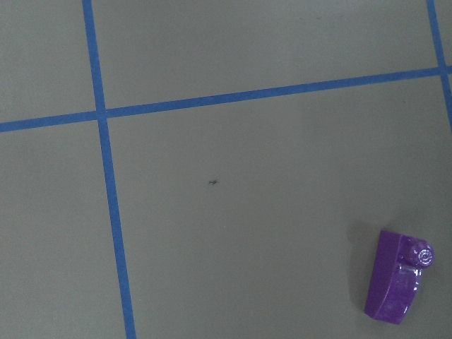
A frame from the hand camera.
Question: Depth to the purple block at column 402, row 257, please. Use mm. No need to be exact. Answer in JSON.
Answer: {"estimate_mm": 331}

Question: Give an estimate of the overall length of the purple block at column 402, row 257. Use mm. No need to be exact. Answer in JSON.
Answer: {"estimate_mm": 92}

